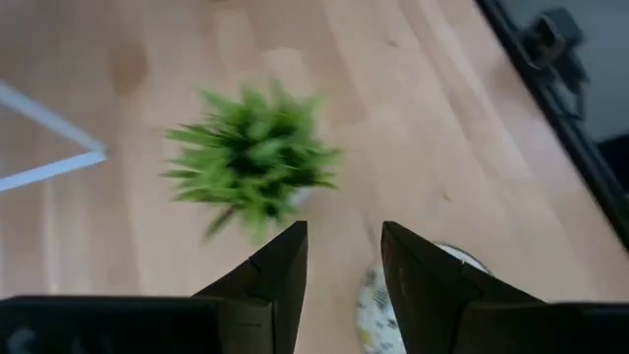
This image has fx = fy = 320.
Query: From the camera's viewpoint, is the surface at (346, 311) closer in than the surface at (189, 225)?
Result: yep
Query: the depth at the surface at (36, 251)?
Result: 34.4 centimeters from the camera.
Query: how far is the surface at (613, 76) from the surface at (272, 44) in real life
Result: Looks like 40.1 centimeters.
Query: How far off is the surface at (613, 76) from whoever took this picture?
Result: 35.9 centimeters from the camera.
